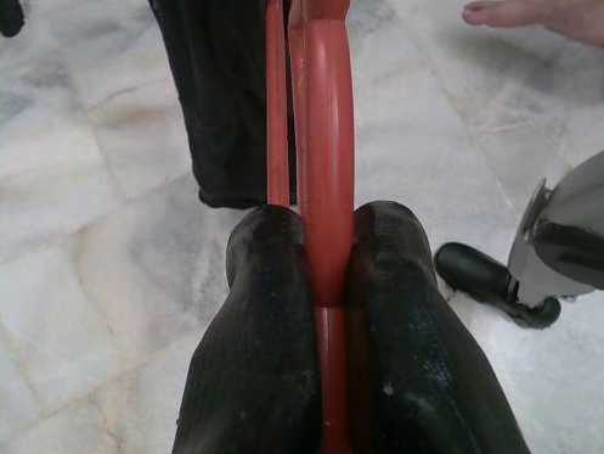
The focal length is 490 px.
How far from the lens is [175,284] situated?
2.568ft

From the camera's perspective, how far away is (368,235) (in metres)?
0.083

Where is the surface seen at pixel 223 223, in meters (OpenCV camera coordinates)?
(-0.130, -0.006, 0.806)

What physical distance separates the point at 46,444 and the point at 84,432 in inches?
2.33

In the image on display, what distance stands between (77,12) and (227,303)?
103.6 cm

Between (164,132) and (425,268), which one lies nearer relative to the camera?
(425,268)

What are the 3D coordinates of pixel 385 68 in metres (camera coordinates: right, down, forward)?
(0.149, -0.281, 0.875)

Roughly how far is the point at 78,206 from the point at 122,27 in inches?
14.04

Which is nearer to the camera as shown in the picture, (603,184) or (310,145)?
(310,145)

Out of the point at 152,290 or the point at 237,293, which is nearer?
the point at 237,293

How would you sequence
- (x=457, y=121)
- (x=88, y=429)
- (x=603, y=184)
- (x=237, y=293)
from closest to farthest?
(x=237, y=293)
(x=603, y=184)
(x=88, y=429)
(x=457, y=121)

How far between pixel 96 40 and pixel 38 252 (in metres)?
0.410

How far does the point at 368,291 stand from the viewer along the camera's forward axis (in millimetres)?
71

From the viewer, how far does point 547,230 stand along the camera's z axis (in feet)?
1.408

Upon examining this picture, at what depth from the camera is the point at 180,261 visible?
2.597 ft

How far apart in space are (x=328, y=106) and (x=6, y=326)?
85.6cm

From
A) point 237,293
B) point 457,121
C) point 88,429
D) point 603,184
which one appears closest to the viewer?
point 237,293

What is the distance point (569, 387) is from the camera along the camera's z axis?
71.4cm

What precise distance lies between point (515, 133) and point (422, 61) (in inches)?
8.04

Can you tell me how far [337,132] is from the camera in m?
0.083

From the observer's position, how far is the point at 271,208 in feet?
0.301

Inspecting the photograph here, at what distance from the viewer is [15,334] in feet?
2.517

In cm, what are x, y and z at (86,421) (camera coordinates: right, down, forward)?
(-32.5, 29.4, 73.3)
